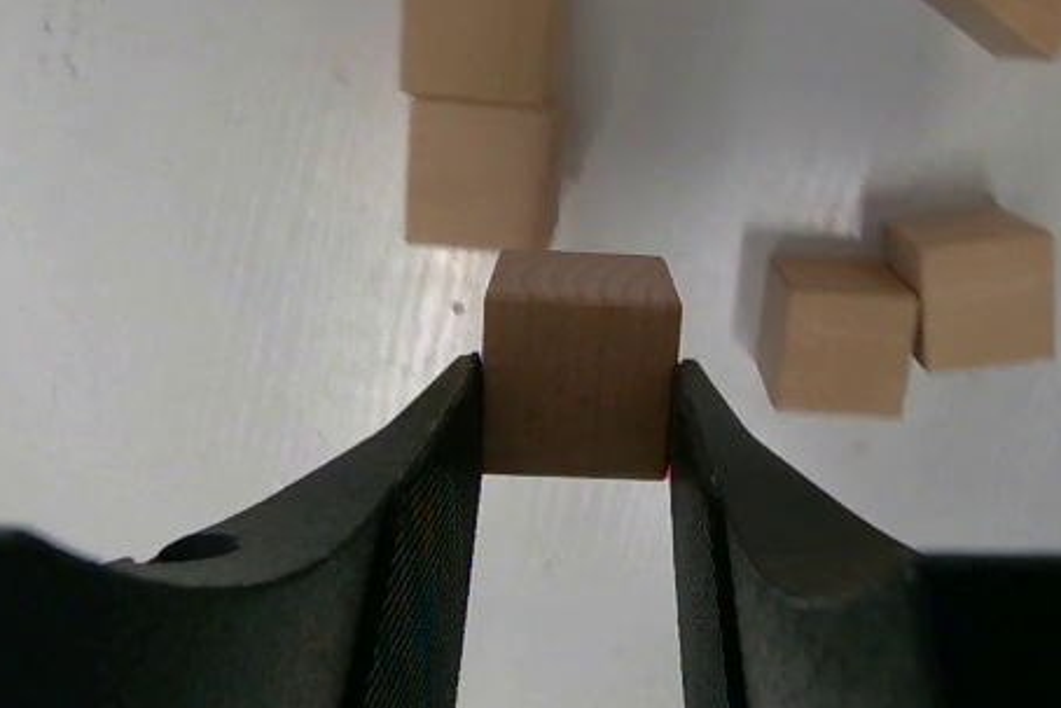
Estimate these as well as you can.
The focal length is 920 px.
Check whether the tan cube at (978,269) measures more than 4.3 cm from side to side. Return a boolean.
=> false
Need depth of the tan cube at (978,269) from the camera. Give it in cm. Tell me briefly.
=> 20 cm from the camera.
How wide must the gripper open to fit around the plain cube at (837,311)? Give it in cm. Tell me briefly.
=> I'd say 3 cm.
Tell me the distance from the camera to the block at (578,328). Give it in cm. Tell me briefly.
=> 14 cm or so.
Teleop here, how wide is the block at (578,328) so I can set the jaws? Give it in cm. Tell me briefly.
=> It's about 3 cm across.
